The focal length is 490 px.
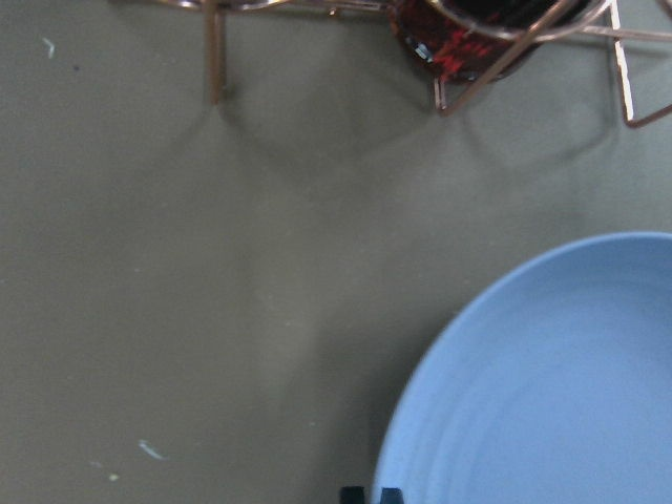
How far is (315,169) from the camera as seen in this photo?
0.19 meters

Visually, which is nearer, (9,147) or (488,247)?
(9,147)

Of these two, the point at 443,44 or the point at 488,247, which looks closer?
the point at 443,44

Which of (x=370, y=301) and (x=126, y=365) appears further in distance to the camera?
(x=370, y=301)

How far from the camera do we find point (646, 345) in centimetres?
20.4

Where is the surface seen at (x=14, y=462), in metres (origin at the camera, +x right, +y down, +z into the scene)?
(-0.103, 0.066, 0.154)

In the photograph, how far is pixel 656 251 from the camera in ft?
0.63

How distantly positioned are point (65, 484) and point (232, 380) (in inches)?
2.40

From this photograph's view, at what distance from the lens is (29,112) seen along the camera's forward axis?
16.9cm

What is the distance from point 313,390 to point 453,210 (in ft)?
0.29

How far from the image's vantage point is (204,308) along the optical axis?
173 millimetres

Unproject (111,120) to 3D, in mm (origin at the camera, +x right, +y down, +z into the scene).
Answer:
(-80, -48, 174)

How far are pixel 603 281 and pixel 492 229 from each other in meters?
0.05

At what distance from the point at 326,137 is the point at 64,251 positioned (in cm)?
10.2

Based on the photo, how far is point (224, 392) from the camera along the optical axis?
6.72 inches

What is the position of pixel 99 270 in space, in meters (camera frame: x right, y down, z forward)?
(-0.081, 0.005, 0.167)

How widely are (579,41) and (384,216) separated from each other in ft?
0.42

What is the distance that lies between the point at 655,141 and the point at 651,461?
14.0 cm

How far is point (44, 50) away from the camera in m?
0.17

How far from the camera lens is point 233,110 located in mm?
184

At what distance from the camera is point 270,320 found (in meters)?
0.18
